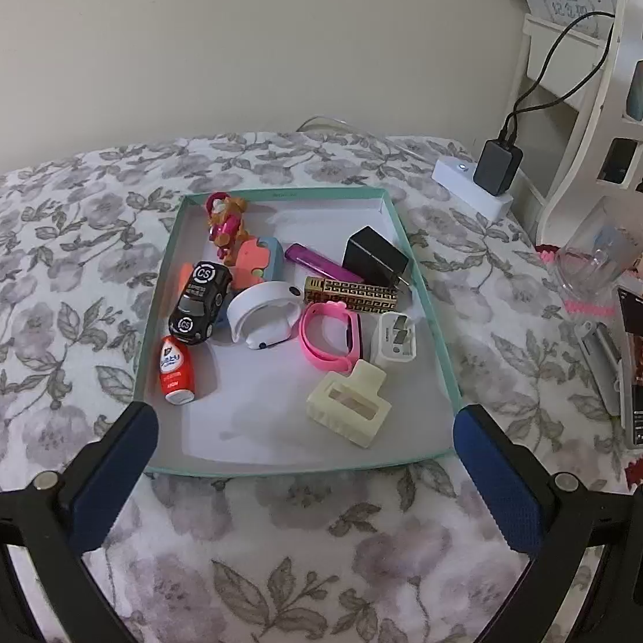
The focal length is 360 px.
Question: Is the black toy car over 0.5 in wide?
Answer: Yes

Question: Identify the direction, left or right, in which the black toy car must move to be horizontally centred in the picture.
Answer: Right

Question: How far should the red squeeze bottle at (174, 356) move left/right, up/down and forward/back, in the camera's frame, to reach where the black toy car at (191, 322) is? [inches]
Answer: Right 1 in, up 1 in, forward 0 in

